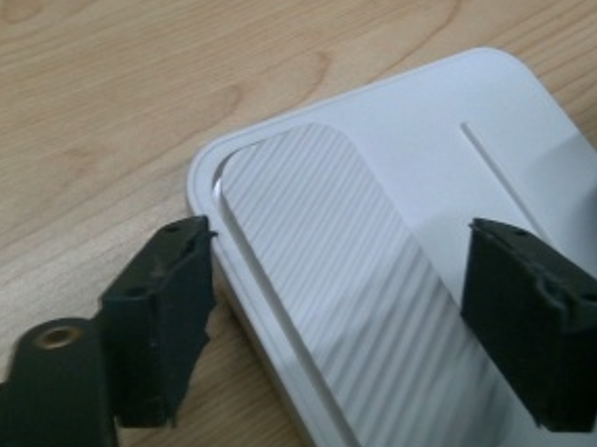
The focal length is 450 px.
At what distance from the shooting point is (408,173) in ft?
0.39

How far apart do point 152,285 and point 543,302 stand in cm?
6.2

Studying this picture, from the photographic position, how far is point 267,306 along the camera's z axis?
11.1 cm

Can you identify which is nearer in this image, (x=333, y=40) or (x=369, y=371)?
(x=369, y=371)

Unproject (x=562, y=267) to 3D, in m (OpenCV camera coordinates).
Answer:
(0.045, 0.007, 0.076)

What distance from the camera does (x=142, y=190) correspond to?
12.5cm

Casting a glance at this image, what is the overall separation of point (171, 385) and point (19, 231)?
0.231ft

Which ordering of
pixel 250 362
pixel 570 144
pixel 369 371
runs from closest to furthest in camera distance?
pixel 369 371 < pixel 250 362 < pixel 570 144

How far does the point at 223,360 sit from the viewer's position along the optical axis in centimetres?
11.2

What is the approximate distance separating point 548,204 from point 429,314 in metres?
0.06

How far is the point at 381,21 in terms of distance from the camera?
16.4 cm

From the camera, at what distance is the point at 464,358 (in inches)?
3.75

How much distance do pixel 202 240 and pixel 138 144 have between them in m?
0.06

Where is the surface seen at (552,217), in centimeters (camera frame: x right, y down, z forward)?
(7.2, -0.2, 12.8)

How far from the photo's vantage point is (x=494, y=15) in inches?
6.92

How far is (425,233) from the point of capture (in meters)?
0.11

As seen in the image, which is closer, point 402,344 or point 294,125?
point 402,344

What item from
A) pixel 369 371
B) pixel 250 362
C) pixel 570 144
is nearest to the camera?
pixel 369 371

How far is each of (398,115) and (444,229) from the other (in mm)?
37

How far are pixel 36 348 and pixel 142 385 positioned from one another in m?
0.02

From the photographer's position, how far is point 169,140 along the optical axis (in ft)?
0.43

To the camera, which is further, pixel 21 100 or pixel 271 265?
pixel 21 100

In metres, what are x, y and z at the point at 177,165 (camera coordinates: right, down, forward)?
(-0.035, -0.017, 0.129)
